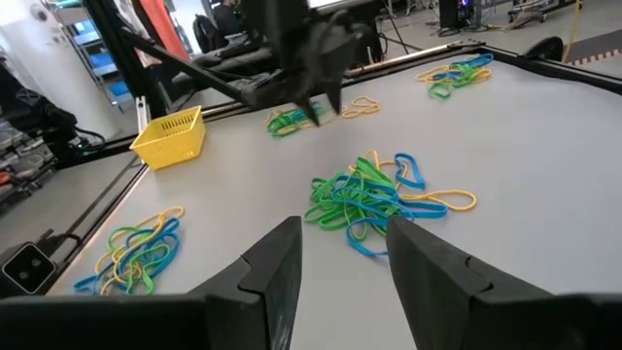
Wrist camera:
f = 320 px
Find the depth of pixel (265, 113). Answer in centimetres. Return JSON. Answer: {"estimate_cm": 70.0}
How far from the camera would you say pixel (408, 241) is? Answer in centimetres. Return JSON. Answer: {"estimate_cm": 8.5}
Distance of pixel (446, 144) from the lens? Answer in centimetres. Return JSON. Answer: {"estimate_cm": 39.9}
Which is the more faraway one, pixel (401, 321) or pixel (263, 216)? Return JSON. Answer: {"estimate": "pixel (263, 216)"}
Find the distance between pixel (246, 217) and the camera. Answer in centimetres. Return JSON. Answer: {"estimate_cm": 37.3}
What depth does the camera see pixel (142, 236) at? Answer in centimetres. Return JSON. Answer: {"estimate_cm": 38.7}
